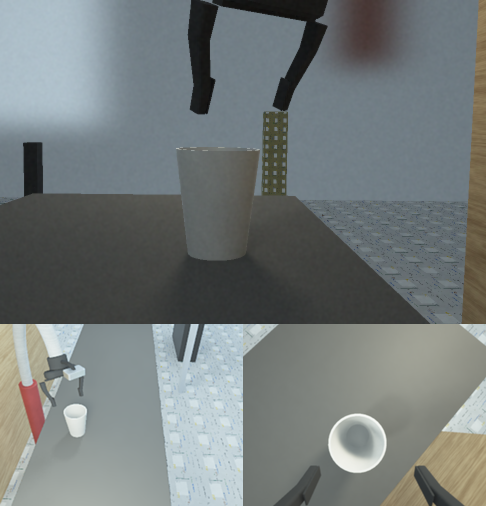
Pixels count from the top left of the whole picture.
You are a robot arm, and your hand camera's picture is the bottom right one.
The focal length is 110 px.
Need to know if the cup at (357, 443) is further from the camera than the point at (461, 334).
No

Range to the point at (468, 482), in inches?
About 20.0 in

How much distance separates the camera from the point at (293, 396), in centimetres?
About 28.0 cm

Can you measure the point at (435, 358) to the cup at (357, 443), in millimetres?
About 309 mm

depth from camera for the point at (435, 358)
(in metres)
About 0.311 m

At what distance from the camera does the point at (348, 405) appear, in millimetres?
About 287 mm

